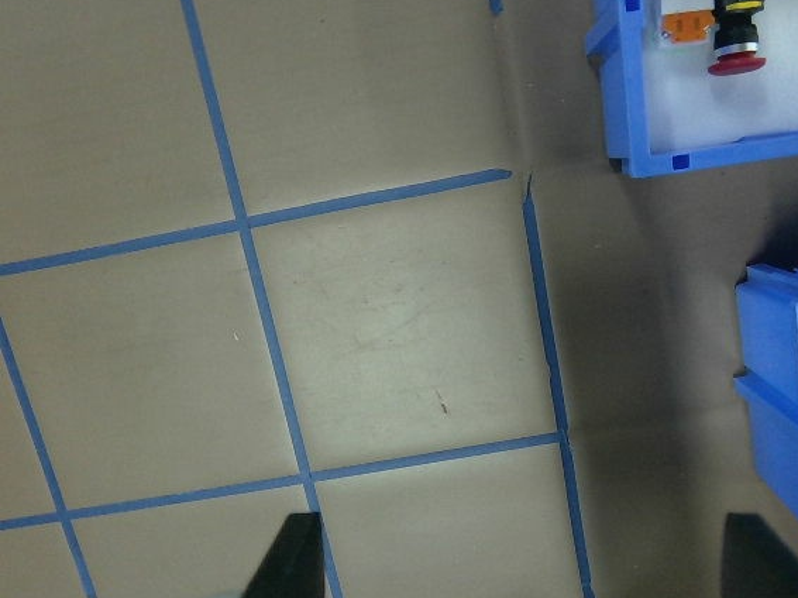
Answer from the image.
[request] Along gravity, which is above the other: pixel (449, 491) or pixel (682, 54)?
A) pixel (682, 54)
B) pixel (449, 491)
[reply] A
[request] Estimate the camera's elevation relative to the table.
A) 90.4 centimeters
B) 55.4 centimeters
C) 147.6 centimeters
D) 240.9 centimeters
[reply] B
